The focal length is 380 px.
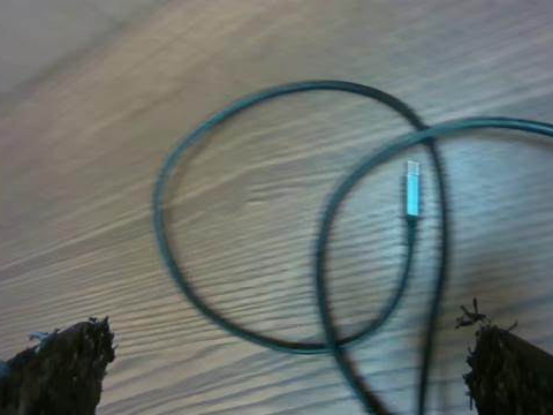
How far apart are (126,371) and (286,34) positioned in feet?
0.832

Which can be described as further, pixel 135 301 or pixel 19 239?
pixel 19 239

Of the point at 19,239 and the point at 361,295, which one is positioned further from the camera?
the point at 19,239

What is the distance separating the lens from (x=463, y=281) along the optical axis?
0.582 ft

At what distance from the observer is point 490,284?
0.565 ft

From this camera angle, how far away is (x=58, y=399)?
80mm

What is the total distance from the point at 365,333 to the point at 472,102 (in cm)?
13.1

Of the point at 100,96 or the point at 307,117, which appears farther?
the point at 100,96

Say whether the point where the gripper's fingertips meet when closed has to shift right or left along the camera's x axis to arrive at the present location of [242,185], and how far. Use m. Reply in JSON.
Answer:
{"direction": "left", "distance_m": 0.026}

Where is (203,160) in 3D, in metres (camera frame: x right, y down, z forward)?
(-0.049, -0.031, 0.255)

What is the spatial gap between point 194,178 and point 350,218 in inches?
4.43

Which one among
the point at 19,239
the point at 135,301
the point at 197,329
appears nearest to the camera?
the point at 197,329

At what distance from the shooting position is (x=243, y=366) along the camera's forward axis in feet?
0.743

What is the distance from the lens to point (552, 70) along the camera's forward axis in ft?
0.552

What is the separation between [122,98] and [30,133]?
0.377 ft

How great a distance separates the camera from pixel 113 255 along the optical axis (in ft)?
0.930

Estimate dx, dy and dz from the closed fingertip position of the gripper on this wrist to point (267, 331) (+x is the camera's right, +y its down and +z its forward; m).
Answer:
(-0.009, 0.039, 0.127)

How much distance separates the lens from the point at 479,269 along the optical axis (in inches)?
6.88

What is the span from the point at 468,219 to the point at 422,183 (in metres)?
0.029

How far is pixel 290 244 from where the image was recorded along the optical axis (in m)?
0.220

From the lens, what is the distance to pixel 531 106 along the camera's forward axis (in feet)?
0.561

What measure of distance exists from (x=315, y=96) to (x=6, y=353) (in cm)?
33.6

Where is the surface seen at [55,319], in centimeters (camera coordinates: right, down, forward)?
(-17.6, 9.0, 30.5)

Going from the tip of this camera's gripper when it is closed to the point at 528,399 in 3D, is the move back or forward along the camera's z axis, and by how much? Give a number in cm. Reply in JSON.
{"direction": "back", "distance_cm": 2.1}

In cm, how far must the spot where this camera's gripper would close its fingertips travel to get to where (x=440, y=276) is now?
11.7

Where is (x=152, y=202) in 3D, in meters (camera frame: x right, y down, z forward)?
(-0.088, -0.004, 0.272)

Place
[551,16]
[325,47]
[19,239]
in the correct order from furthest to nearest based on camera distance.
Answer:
[19,239] > [325,47] > [551,16]
